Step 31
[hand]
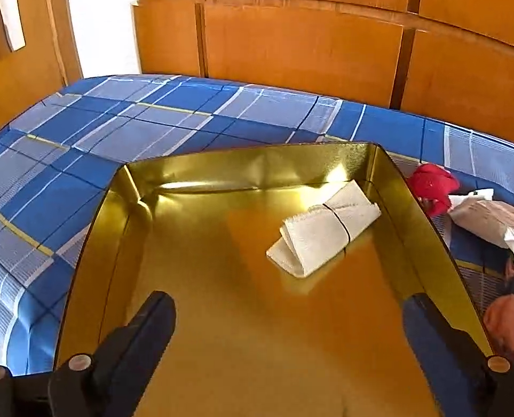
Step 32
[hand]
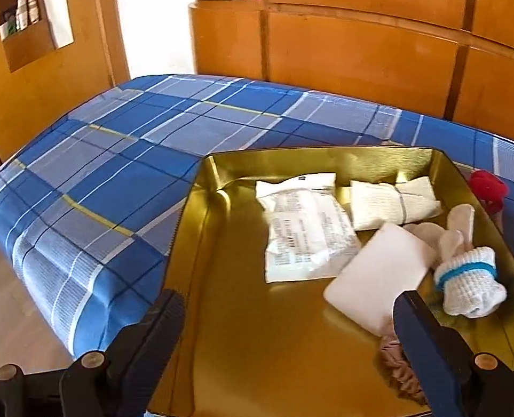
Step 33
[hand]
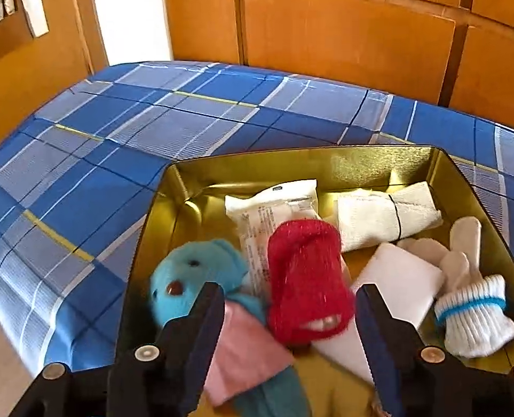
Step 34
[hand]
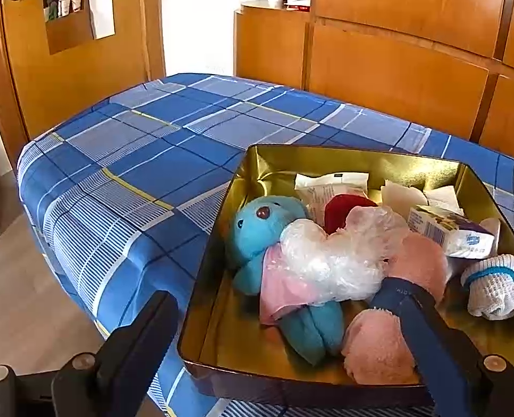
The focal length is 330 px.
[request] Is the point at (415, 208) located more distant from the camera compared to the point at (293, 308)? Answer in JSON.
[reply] {"estimate": true}
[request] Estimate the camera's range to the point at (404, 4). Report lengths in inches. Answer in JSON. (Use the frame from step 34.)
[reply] {"estimate_in": 18.1}
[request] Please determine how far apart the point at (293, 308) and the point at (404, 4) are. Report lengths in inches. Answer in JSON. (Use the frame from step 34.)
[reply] {"estimate_in": 21.5}
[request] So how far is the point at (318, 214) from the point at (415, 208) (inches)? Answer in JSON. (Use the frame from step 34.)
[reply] {"estimate_in": 3.6}
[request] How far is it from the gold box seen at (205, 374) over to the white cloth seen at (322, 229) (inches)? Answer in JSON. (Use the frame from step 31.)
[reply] {"estimate_in": 5.8}
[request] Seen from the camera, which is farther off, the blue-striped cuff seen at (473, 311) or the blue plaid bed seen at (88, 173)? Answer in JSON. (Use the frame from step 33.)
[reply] {"estimate": "blue plaid bed"}
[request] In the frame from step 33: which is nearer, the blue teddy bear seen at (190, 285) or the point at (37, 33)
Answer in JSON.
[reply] {"estimate": "blue teddy bear seen at (190, 285)"}
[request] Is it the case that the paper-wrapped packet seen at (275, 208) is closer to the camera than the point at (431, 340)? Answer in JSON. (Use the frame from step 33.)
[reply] {"estimate": false}
